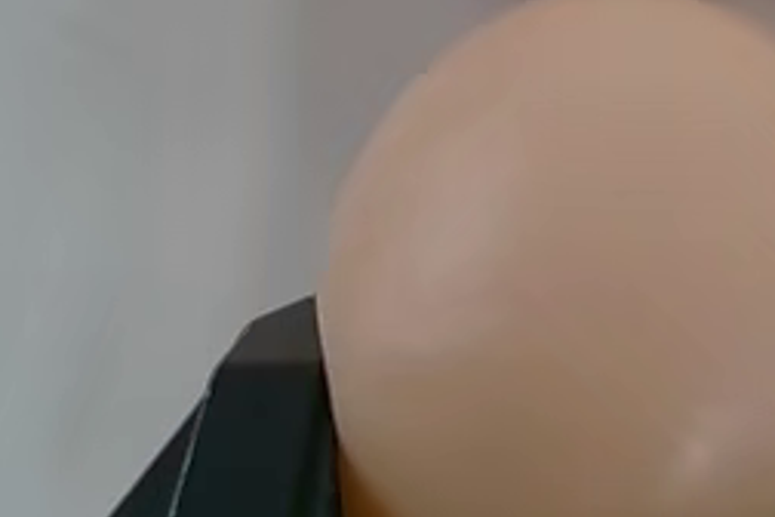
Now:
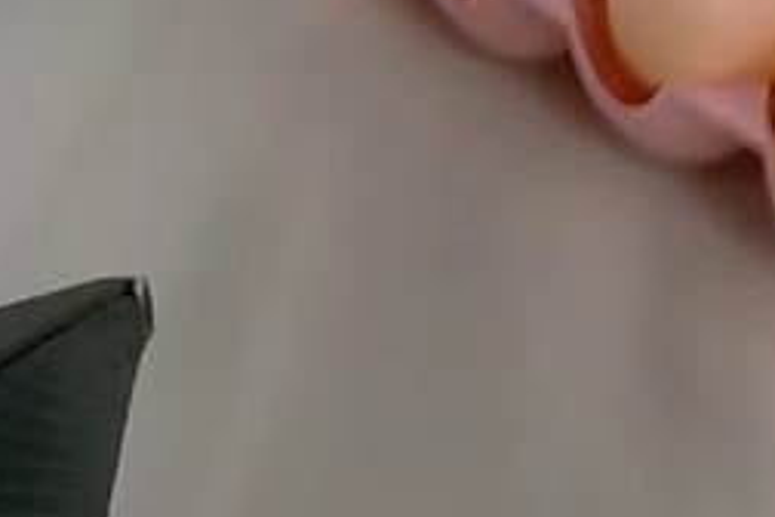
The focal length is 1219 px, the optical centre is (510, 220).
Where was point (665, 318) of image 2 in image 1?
hidden
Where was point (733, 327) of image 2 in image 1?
out of view
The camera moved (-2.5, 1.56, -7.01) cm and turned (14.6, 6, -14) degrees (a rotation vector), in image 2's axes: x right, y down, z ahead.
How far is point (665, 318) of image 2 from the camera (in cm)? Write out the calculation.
In image 1: hidden, so can't triangulate
Depth ≈ 21.1 cm
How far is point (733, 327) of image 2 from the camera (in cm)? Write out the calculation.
In image 1: out of view, so can't triangulate
Depth ≈ 21.1 cm
